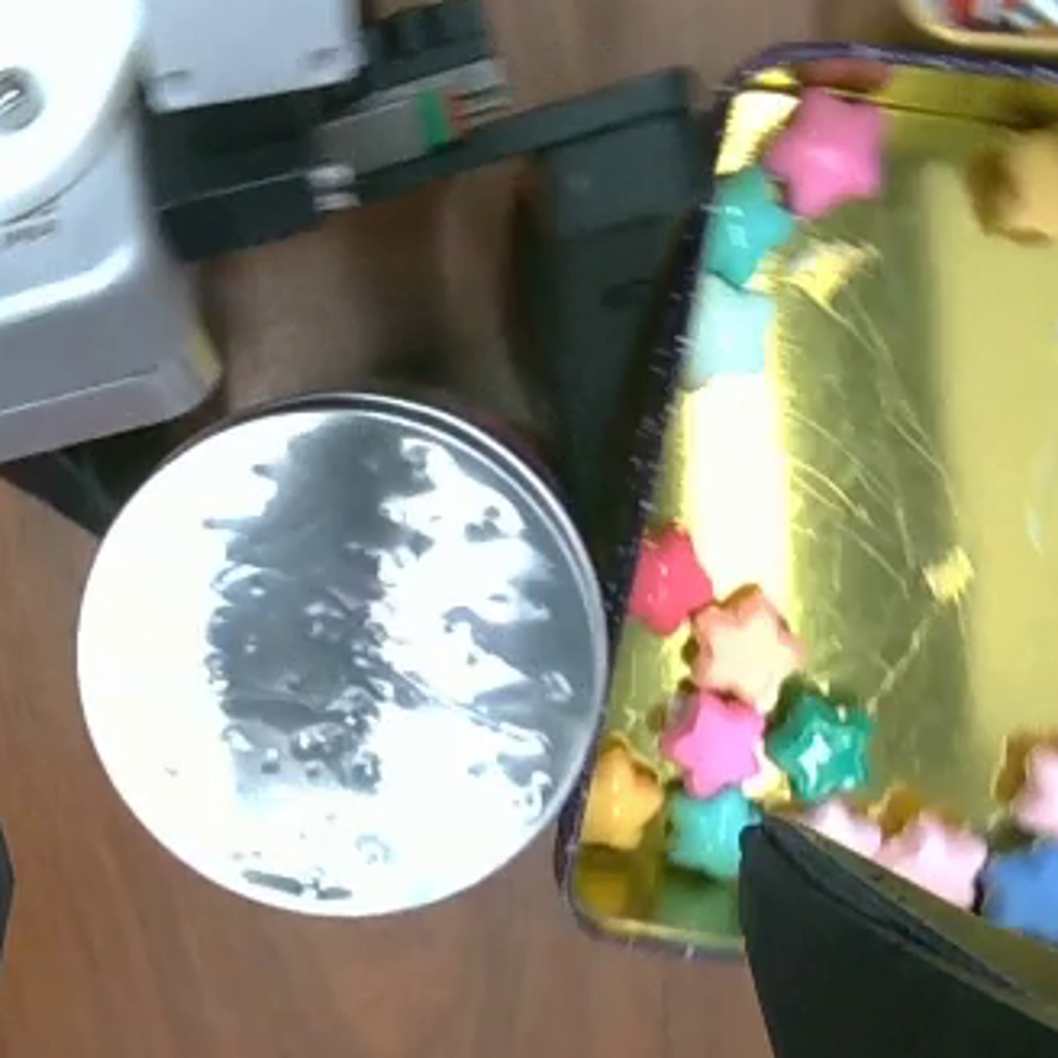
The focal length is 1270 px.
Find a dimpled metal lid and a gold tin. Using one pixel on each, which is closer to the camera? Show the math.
Dimpled metal lid: at (346, 640), depth ≈ 20.1 cm
Gold tin: at (991, 475), depth ≈ 27.3 cm
Comparison: 20.1 < 27.3
Closer: dimpled metal lid
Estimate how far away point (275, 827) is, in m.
0.21
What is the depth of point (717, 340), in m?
0.27
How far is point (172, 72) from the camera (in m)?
0.11
